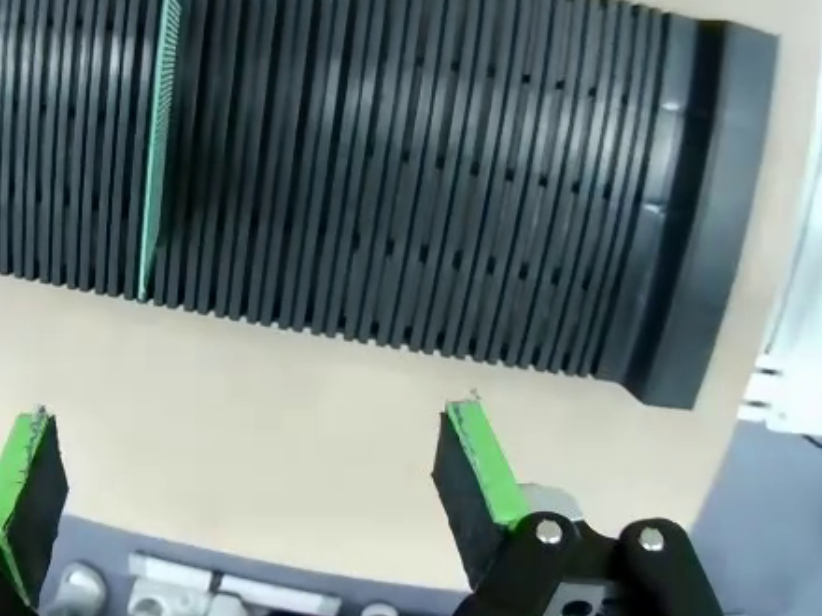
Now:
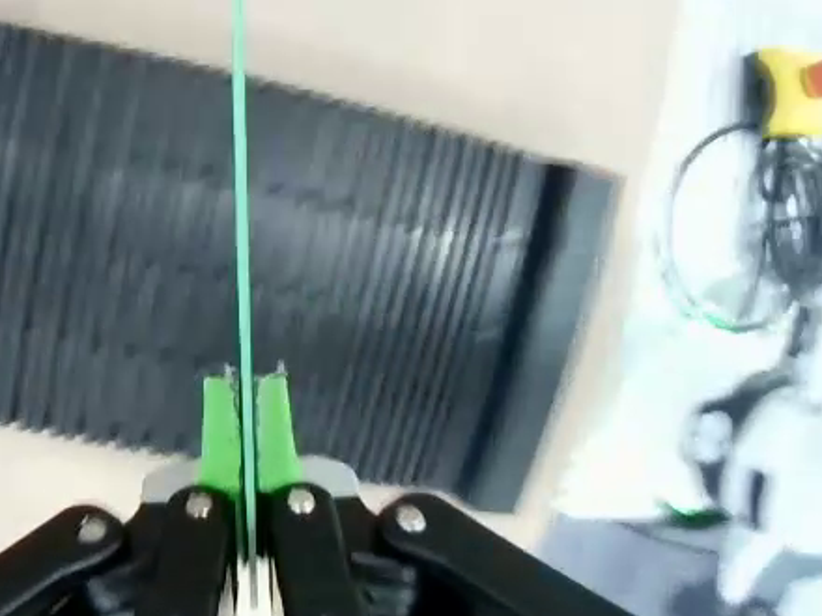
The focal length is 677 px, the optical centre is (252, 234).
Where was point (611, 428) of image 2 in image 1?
[805, 335]
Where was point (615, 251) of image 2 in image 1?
[789, 125]
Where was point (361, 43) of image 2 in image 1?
out of view
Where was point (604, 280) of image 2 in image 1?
[779, 158]
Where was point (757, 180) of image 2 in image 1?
out of view
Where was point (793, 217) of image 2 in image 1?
out of view
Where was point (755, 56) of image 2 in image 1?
out of view
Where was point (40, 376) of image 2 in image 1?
[203, 260]
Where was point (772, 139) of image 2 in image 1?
out of view
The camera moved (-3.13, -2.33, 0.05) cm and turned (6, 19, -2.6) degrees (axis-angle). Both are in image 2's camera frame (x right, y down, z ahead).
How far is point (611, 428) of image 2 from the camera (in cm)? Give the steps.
In image 1: (805, 335)
Lens distortion: too large to triangulate
Estimated depth ≈ 52.4 cm
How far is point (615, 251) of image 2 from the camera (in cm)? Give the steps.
In image 1: (789, 125)
Lens distortion: too large to triangulate
Estimated depth ≈ 35.4 cm
